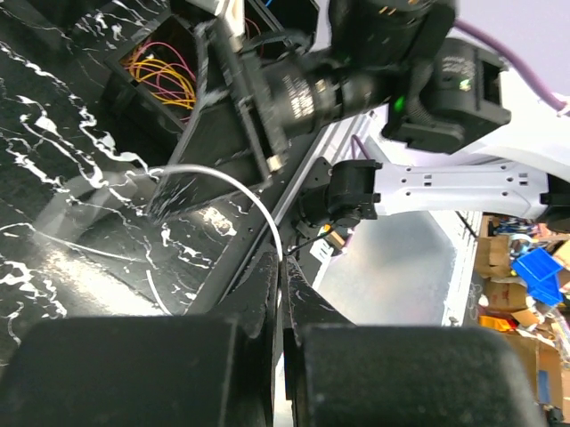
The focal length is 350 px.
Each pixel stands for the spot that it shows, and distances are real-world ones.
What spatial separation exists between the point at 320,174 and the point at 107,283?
0.378m

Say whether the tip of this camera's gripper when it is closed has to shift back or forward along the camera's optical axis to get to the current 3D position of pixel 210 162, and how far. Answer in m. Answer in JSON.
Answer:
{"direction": "forward", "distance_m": 0.069}

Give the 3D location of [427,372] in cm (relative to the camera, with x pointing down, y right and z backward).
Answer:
(1.5, 1.3, -3.2)

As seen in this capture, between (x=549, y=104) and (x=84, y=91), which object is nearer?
(x=549, y=104)

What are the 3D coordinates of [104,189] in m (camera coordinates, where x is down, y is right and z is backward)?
(-0.031, -0.210, -0.399)

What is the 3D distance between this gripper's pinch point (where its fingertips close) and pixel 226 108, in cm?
11.2

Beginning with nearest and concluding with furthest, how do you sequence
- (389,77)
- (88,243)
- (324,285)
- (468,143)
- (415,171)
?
(324,285) → (389,77) → (468,143) → (88,243) → (415,171)

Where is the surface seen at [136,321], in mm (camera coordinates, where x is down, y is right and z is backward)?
(10, -15, -34)

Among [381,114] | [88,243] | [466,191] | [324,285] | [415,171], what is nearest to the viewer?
[324,285]

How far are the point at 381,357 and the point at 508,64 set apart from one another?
12.77 inches

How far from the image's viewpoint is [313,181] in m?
0.602

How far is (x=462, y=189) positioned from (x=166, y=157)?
377mm

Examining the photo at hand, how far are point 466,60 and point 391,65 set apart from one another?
2.55 inches

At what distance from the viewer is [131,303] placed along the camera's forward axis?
1.307 feet

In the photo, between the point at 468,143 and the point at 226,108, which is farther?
the point at 468,143

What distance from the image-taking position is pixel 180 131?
39.1cm

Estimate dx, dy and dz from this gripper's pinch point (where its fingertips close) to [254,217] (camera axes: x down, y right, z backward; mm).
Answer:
(-18, -47, -382)

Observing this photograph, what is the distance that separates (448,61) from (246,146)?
6.37 inches

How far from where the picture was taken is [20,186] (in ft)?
1.148

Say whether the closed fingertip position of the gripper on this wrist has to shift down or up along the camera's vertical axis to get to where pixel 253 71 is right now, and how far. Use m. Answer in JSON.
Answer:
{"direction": "up", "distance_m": 0.111}

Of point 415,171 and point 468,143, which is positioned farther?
point 415,171

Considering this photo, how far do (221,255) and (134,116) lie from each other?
0.685ft

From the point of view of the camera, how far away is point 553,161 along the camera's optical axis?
0.314m

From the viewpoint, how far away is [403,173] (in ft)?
1.499

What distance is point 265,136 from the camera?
8.94 inches

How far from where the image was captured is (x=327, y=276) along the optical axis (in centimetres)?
59.9

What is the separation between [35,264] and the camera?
1.140 feet
